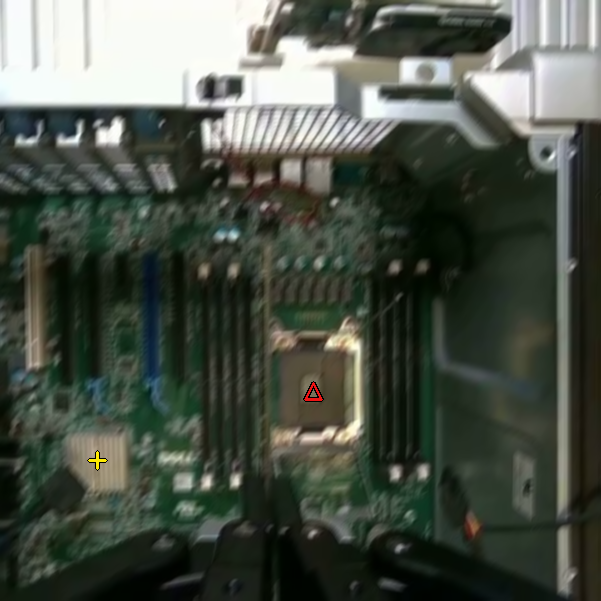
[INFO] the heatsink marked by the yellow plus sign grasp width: 4.4 cm.
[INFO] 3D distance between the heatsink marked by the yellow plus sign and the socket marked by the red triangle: 16.7 cm.
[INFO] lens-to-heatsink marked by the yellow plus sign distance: 35.8 cm.
